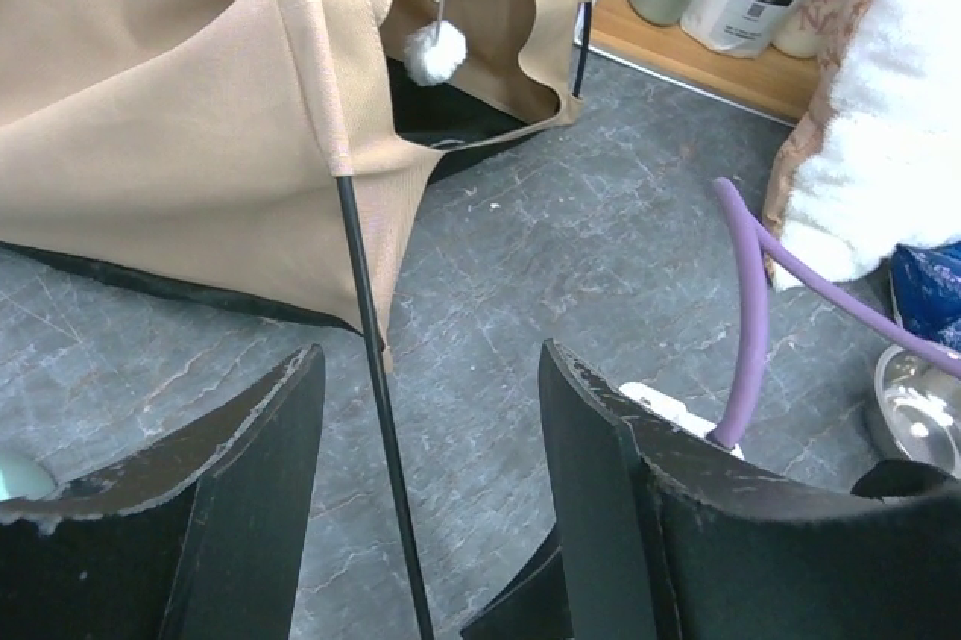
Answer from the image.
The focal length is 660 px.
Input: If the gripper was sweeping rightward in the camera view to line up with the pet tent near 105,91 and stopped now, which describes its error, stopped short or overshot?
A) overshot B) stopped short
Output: A)
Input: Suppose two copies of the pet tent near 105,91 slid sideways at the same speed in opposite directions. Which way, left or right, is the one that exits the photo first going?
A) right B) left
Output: B)
